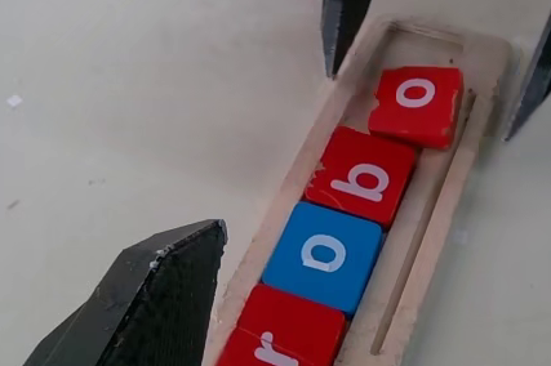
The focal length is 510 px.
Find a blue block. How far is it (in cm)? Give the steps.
Position in the image: (321, 262)
Endpoints: (281, 238), (370, 273)
Span in pixels = √((370 - 281)² + (273 - 238)²) = 96 px
Physical span ≈ 3.1 cm
Depth = focal length · physical span / span in pixels = 510 · 3.1 / 96 = 16.5 cm
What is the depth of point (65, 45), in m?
0.220
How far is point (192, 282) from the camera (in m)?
0.084
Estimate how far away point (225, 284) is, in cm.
16.7
